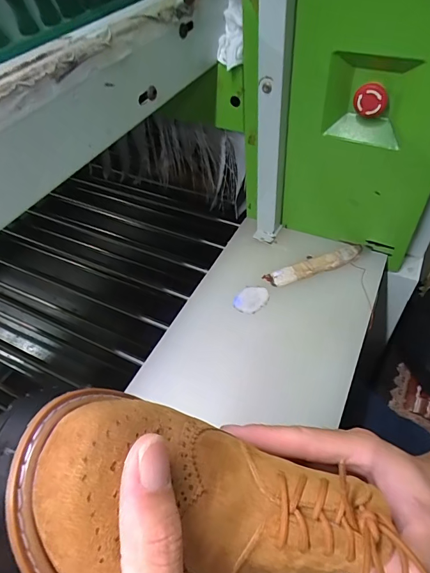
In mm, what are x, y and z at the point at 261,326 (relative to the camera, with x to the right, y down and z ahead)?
(62, 53, 499)

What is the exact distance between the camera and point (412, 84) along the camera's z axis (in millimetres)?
449

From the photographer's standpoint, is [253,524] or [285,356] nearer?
[253,524]

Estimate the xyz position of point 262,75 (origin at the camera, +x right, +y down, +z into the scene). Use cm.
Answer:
(5.5, -24.4, 42.9)

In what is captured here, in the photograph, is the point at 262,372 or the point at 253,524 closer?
the point at 253,524

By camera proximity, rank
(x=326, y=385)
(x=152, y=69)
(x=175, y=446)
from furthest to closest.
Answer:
(x=326, y=385) > (x=152, y=69) > (x=175, y=446)

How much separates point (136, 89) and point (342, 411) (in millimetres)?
420

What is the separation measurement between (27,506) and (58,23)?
0.679 meters

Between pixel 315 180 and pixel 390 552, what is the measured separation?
0.452 meters

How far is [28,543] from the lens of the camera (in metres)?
0.143

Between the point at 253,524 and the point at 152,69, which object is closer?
the point at 253,524

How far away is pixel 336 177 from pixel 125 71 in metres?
0.313

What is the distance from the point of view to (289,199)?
0.577m

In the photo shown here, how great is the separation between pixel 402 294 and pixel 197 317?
0.345m

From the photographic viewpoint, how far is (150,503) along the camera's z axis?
14.5cm

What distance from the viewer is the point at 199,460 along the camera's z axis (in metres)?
0.187

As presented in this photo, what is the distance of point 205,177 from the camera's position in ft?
2.133

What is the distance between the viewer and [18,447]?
0.146 m

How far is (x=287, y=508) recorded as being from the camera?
18.9cm

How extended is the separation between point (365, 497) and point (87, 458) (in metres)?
0.150

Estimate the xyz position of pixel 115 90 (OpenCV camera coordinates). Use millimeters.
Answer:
(-89, -176, 341)

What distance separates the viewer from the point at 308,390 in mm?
466

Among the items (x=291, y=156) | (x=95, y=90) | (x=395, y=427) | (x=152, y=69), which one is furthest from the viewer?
(x=395, y=427)
